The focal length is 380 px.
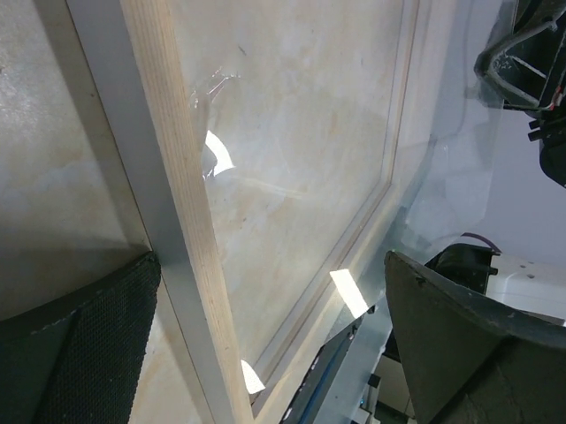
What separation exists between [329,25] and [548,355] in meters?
0.210

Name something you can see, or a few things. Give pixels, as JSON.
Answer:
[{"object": "thin clear sheet", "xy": [443, 169]}]

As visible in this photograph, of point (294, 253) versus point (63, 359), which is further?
point (294, 253)

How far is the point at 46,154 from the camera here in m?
0.101

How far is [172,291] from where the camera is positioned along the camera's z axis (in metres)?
0.159

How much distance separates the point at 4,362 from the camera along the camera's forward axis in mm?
60

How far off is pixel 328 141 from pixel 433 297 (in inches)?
7.33

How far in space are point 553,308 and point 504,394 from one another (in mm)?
503

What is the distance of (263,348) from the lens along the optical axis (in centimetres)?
28.4

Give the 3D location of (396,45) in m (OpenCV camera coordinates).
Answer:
(0.105, -0.154, 0.354)

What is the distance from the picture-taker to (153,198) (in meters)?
0.125

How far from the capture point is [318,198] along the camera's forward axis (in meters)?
0.293

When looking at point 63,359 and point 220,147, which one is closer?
point 63,359

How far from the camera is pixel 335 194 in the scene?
32.6cm

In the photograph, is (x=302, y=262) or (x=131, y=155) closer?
(x=131, y=155)

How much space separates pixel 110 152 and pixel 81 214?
0.021 m

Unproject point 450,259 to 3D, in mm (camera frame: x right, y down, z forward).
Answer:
(233, 66, 536)

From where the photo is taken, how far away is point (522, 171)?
28.64 inches
